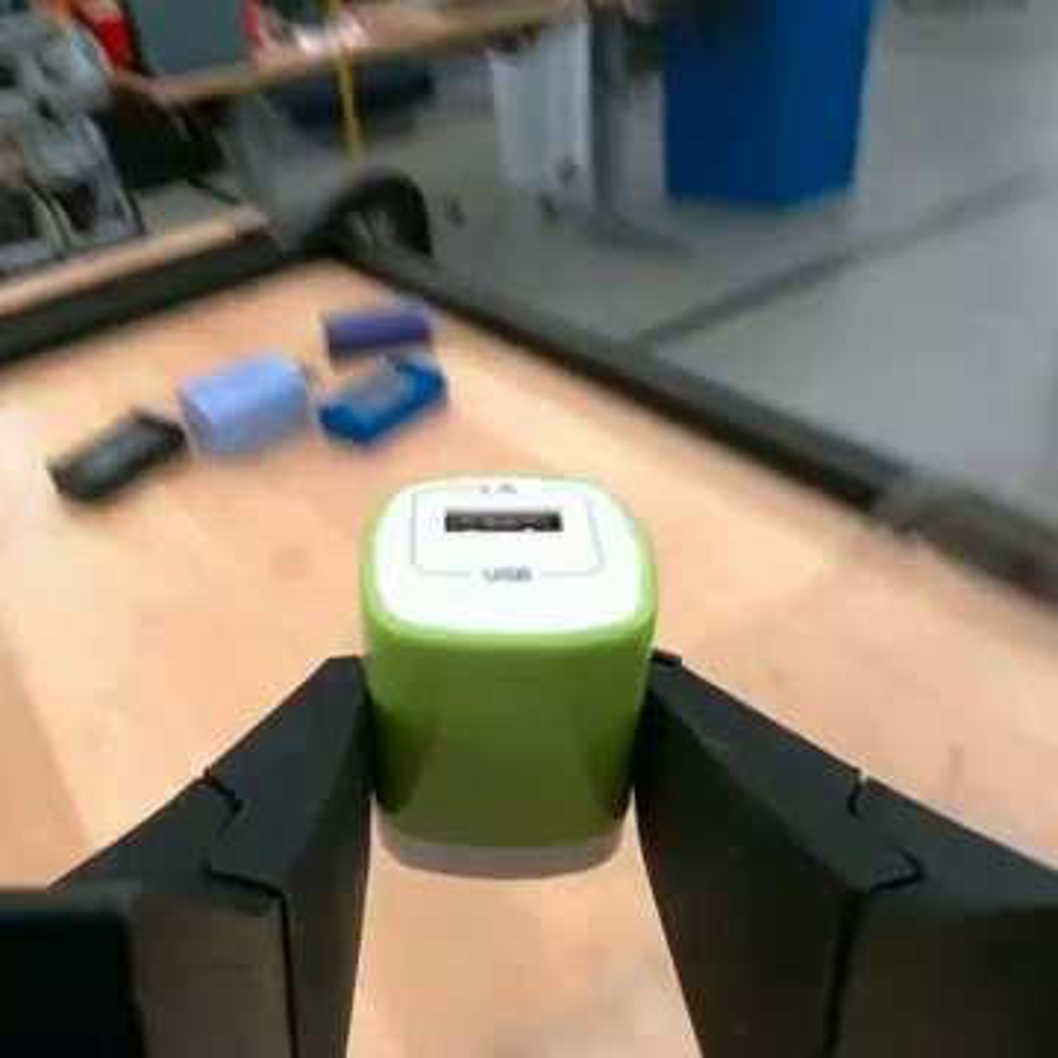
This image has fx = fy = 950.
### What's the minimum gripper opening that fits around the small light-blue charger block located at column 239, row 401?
6.2 cm.

